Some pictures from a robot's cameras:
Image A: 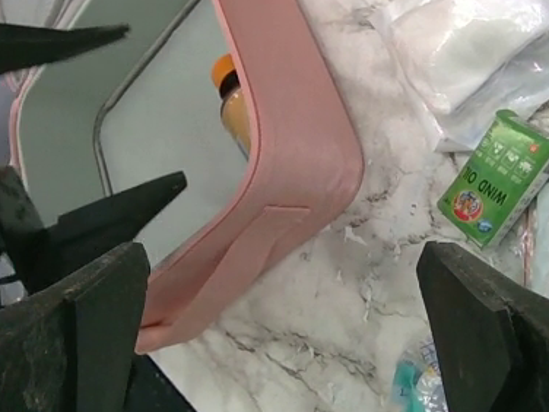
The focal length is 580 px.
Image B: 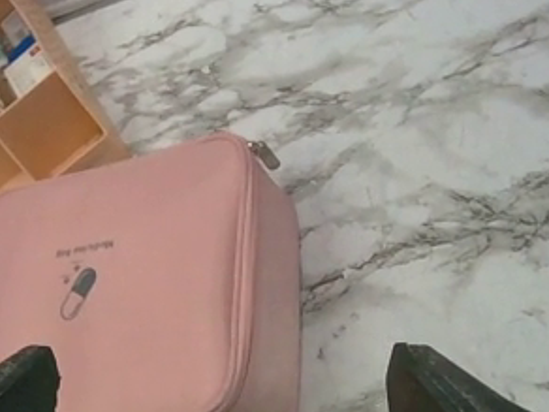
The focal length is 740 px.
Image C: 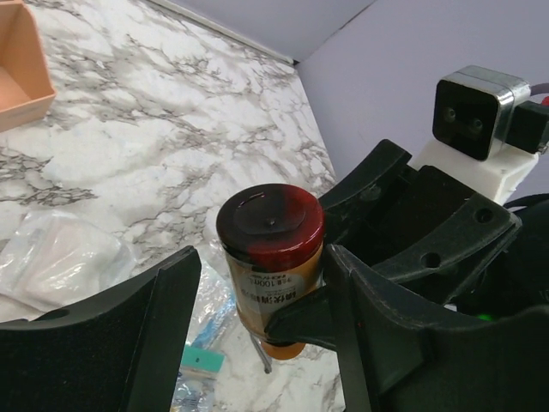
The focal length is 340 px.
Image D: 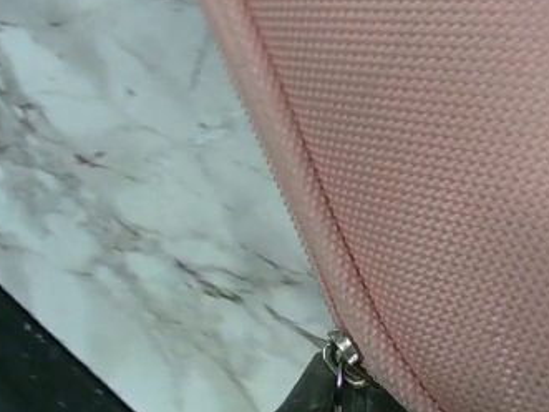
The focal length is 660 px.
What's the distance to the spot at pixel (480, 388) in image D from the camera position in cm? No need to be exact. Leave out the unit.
11
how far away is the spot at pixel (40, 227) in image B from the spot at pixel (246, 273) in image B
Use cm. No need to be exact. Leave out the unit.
19
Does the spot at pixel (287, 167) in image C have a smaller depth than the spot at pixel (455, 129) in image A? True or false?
False
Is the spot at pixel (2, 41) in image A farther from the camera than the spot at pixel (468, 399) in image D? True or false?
True
